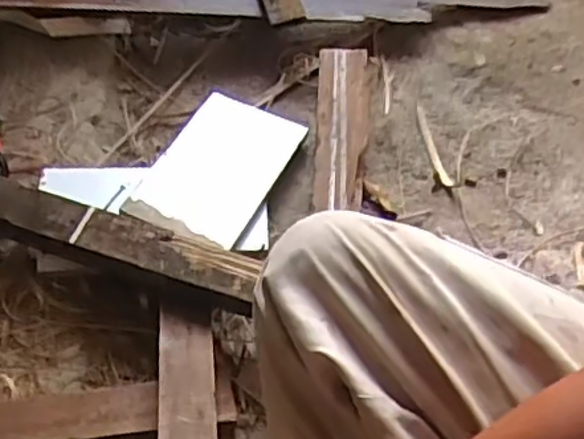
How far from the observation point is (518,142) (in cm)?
100.9

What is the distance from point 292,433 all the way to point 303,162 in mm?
476

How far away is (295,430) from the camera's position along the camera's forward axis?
57.1cm

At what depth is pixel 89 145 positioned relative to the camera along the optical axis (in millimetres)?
1014

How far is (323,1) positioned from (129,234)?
456 mm

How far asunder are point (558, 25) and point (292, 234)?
71.4cm

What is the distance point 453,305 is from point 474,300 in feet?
0.05

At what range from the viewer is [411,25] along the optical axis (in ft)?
3.62

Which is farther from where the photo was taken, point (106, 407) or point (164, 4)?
point (164, 4)

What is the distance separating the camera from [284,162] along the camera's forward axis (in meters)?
0.99

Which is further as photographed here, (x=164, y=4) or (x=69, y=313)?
(x=164, y=4)

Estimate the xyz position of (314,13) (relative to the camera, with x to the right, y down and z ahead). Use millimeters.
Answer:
(30, -287, 1055)

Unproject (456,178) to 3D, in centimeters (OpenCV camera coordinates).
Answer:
(20.8, -5.2, 97.6)

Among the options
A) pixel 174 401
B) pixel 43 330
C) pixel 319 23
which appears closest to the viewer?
pixel 174 401

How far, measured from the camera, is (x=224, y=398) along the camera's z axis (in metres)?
0.81

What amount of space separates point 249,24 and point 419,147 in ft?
1.04

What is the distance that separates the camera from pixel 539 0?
1.12 metres

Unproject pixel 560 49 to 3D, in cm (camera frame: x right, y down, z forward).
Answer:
(37.0, -23.5, 107.1)

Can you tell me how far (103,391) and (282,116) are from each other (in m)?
0.45

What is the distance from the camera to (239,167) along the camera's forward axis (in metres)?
0.97

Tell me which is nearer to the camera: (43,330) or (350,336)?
(350,336)

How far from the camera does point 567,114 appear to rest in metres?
1.01

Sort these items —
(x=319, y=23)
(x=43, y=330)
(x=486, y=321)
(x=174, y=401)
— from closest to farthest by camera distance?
1. (x=486, y=321)
2. (x=174, y=401)
3. (x=43, y=330)
4. (x=319, y=23)
